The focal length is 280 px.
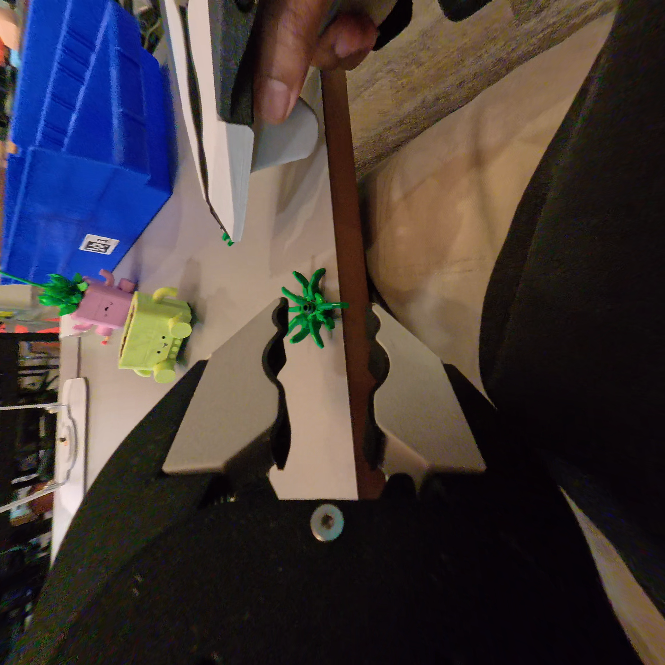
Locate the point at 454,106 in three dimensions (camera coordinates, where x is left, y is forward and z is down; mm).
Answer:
(-342, 780, -631)

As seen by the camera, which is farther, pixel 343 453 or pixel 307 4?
pixel 343 453

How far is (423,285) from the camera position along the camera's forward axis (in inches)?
6.89

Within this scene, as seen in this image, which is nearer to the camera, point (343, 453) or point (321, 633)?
point (321, 633)

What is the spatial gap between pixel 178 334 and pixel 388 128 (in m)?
0.998

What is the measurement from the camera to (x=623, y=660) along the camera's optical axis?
1.55 inches

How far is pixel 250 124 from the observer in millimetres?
118

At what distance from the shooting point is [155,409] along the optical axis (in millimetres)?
77

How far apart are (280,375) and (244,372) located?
9.4cm

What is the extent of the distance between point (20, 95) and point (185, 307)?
0.384 metres

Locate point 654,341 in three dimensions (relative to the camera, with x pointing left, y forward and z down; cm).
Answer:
(-5.6, 4.8, 0.2)

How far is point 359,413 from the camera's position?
0.500 ft

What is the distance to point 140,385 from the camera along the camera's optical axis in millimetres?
324

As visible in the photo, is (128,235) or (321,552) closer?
(321,552)

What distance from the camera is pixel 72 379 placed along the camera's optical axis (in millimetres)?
515

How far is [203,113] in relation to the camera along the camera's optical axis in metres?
0.122

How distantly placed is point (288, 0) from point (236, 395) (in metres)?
0.137

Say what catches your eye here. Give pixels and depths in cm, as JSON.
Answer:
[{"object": "blue bin", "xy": [82, 143], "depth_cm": 40.4}, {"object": "grey table", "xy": [223, 288], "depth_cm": 22.8}]
